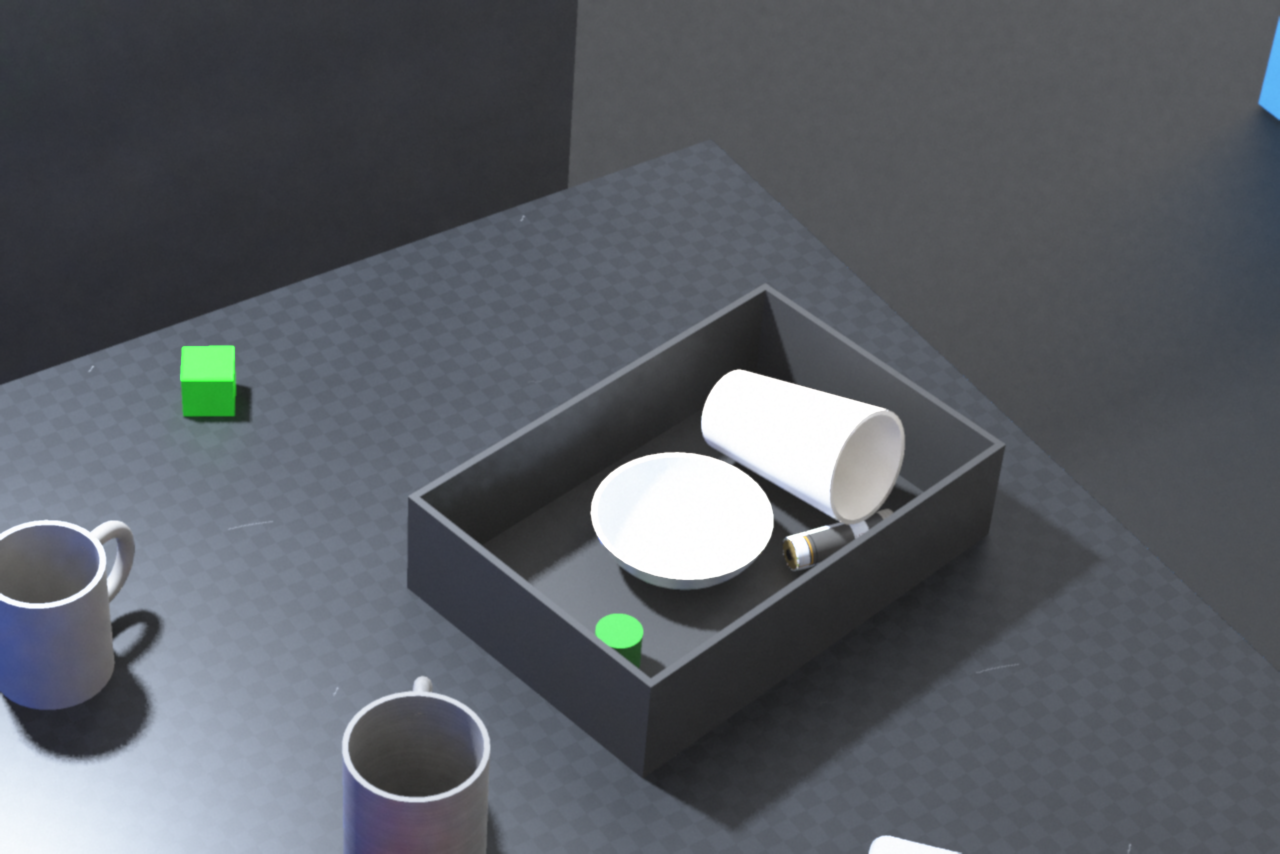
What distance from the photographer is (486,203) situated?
2310 mm

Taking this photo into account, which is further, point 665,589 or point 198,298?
point 198,298

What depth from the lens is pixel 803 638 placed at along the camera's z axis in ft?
5.61

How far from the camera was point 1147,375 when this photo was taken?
10.535ft

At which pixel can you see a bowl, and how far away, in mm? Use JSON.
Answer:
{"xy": [681, 520], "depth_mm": 1804}

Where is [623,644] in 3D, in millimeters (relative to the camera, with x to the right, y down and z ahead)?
(-9, 125, 1693)

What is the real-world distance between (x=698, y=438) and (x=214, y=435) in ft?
1.00

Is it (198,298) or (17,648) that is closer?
(17,648)

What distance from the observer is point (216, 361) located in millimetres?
1849

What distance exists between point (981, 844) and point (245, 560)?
470 mm

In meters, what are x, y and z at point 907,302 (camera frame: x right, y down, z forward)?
(0.297, -0.138, 3.280)

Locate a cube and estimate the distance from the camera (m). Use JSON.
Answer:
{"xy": [208, 381], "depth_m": 1.838}

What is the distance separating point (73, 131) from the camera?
2036mm

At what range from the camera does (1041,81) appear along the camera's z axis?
361.3 centimetres

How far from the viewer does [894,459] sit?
179.9 cm

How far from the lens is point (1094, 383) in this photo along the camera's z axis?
3196mm

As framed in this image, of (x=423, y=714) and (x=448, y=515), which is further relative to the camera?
(x=448, y=515)

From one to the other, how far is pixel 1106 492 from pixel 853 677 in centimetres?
139.3

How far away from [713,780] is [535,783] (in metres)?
0.10
